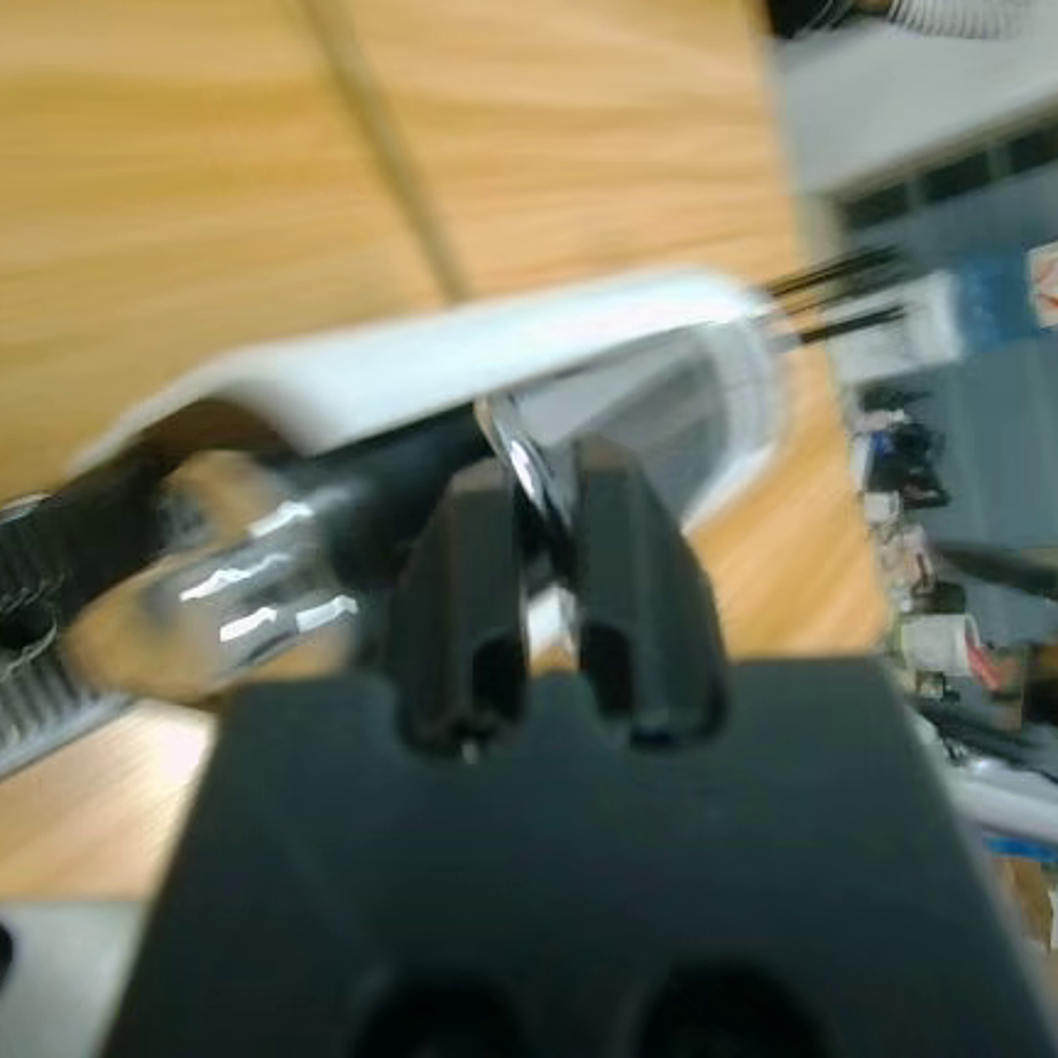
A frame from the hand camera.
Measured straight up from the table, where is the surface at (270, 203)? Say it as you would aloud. Zero centimetres
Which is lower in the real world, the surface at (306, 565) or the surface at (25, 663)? The surface at (25, 663)
